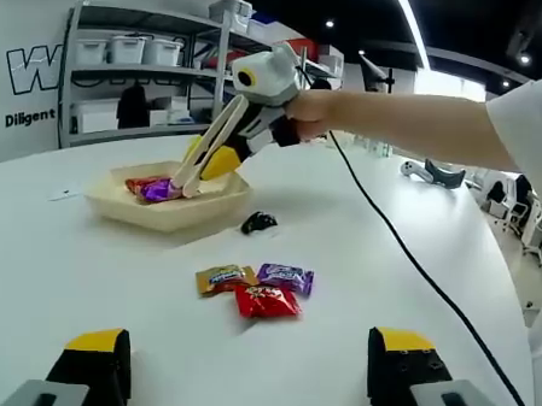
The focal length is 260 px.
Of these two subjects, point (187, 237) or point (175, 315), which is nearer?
point (175, 315)

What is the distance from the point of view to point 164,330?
13.0 cm

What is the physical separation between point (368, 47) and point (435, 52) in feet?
4.746

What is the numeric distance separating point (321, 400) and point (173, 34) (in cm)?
315.3

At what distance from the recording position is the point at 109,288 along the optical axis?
0.152m

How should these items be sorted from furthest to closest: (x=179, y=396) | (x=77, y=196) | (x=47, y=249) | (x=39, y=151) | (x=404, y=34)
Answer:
1. (x=404, y=34)
2. (x=39, y=151)
3. (x=77, y=196)
4. (x=47, y=249)
5. (x=179, y=396)

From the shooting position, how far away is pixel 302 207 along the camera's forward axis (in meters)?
0.365

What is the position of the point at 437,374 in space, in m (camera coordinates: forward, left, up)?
(0.061, -0.061, -0.058)

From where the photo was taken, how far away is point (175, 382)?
98 mm

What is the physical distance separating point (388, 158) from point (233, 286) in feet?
4.297

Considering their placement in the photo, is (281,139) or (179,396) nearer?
(179,396)

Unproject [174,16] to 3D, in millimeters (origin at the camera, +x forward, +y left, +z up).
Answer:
(1773, 833, 1763)

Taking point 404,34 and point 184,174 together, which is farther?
point 404,34

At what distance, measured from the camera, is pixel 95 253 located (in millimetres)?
187

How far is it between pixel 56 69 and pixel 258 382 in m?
2.901

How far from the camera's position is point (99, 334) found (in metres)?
0.081

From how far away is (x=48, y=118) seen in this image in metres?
1.722

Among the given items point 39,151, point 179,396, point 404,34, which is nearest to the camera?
point 179,396

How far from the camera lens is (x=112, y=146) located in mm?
749

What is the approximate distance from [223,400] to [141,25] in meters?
2.887

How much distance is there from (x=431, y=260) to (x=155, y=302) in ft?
0.959

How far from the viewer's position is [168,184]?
0.319m

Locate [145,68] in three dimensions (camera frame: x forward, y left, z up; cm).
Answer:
(175.7, 102.5, 117.3)
